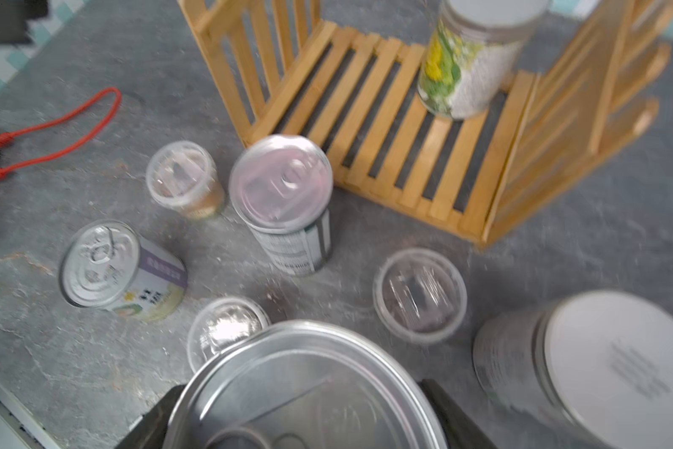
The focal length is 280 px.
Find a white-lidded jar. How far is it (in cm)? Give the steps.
Position in the image: (185, 187)
Edge pixels: (150, 193), (216, 171)
Span in the image = √((216 - 150)² + (193 - 171)²) = 70 px
Actual span ≈ 6.7 cm
Depth = focal length · actual span / span in the image = 280 · 6.7 / 70 = 26.8 cm
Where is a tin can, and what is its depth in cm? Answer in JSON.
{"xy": [120, 275], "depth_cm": 24.0}
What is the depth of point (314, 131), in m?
0.341
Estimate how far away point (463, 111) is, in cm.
30.9
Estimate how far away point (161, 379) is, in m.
0.286
